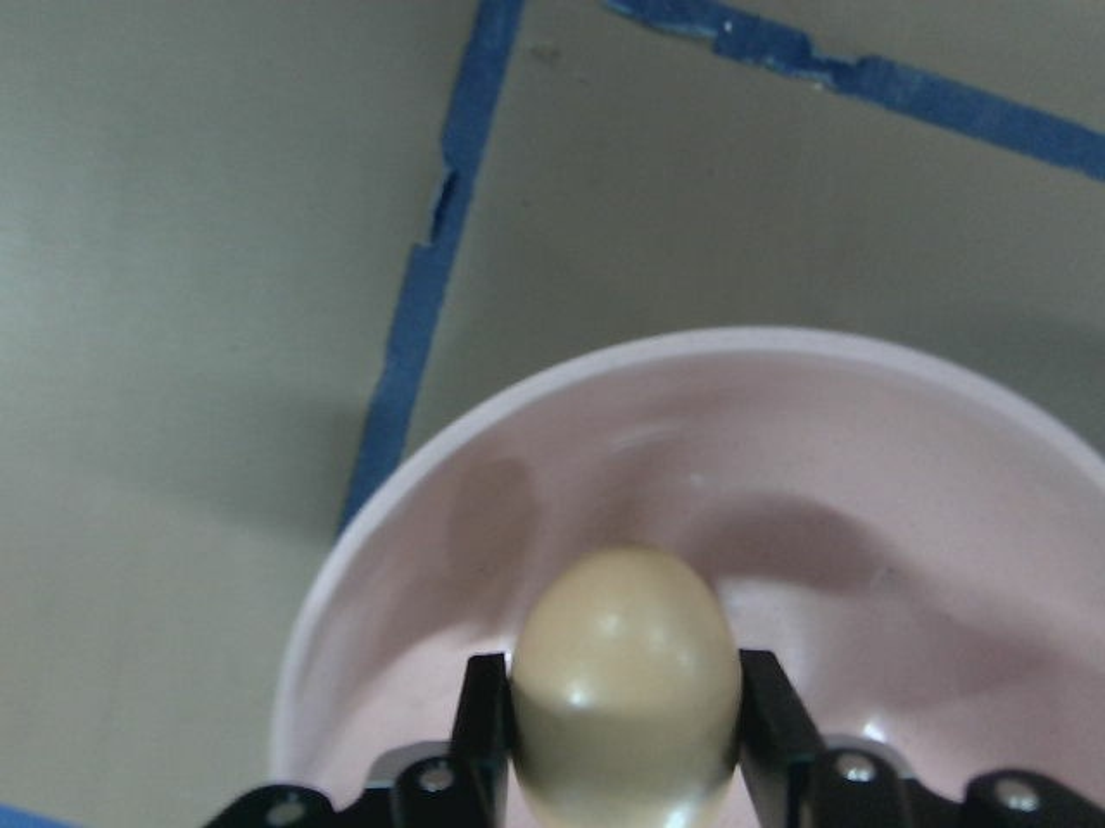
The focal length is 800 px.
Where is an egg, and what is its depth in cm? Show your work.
Pixel: (624, 664)
Edges: (511, 687), (739, 687)
Size in pixels = 739 - 511 = 228 px
Actual size ≈ 4.0 cm
Depth = focal length * actual size / size in pixels = 800 * 4.0 / 228 = 14.0 cm
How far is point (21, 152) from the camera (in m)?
0.18
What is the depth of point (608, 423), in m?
0.16
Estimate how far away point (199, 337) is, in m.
0.18
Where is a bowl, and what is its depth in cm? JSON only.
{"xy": [891, 525], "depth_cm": 16.7}
